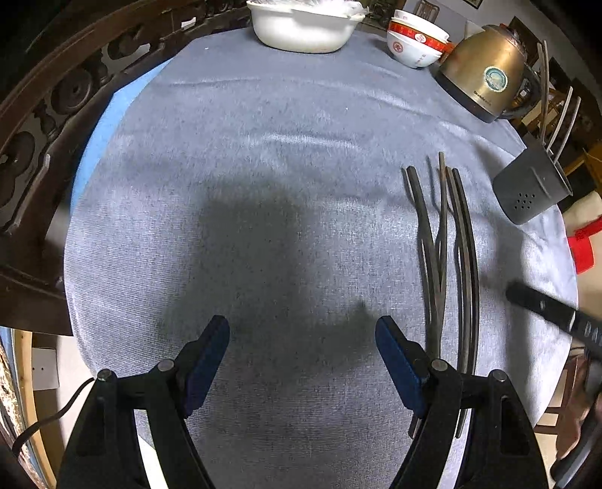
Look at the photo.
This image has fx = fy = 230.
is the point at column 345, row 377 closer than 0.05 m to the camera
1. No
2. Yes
1
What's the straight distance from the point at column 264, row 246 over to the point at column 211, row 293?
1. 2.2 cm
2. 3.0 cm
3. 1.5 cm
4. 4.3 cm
4
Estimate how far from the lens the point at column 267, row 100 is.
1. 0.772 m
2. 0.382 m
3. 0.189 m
3
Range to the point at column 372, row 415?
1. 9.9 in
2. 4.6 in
2
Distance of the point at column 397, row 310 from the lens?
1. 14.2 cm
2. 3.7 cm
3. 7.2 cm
1
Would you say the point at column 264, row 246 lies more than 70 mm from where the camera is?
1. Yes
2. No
1
